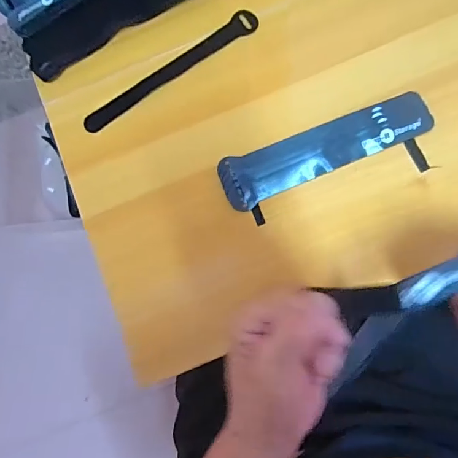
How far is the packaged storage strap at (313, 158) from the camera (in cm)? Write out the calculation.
Opposite edges: (227, 199), (434, 125)
Physical span ≈ 20.3 cm
Apparent span = √((434 - 227)² + (199 - 125)²) = 220 px
Focal length ≈ 420 px
Distance = focal length · physical span / apparent span = 420 · 20.3 / 220 = 38.8 cm
